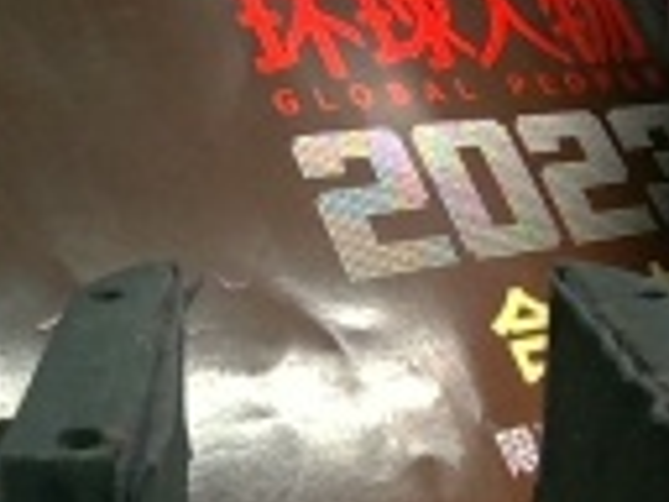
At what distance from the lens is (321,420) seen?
5.33 inches

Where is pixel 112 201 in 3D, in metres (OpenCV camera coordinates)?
(-0.027, -0.006, 0.136)

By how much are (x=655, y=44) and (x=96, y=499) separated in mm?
160

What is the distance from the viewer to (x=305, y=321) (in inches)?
5.56

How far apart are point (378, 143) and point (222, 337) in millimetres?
42

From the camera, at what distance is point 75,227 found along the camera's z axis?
0.132 metres

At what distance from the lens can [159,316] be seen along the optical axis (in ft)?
0.291

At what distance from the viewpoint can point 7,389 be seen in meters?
0.119

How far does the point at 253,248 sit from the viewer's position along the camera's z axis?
14.3 cm

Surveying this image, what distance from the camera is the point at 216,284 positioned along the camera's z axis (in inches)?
5.42

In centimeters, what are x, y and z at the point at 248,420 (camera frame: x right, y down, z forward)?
(-1.0, 2.0, 13.1)

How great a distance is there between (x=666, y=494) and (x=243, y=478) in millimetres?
59

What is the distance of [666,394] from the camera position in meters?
0.080

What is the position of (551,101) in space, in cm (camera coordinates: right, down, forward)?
(3.4, -2.3, 18.2)

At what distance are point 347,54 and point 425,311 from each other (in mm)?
41

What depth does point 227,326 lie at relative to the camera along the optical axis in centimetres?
13.5
